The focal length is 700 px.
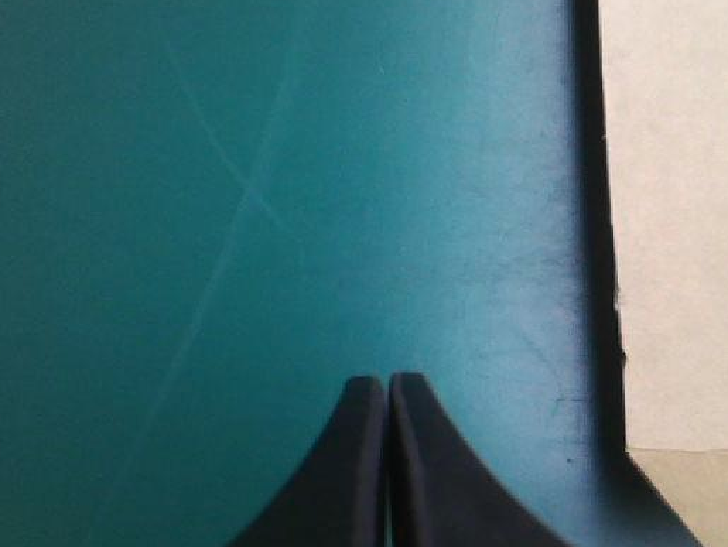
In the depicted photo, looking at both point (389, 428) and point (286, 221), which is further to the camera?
point (286, 221)

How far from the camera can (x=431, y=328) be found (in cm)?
22.9

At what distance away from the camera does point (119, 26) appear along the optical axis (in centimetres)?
26.1

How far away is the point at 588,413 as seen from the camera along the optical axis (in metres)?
0.221

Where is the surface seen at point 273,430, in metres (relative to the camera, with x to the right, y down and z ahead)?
(-0.029, 0.050, 0.225)

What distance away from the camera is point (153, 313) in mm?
236

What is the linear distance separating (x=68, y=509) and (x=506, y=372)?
143 millimetres

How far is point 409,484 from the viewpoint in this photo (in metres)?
0.085

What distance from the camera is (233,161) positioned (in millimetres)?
247

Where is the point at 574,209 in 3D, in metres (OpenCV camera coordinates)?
(0.071, -0.022, 0.235)

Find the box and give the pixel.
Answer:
[724, 194]

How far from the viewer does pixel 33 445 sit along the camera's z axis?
9.03 inches

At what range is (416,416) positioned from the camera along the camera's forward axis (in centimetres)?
10.0

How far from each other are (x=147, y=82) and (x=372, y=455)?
20.5cm

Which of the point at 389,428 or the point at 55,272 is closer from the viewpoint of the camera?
the point at 389,428

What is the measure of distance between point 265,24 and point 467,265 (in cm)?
11.8

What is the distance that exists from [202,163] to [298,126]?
3.6 centimetres
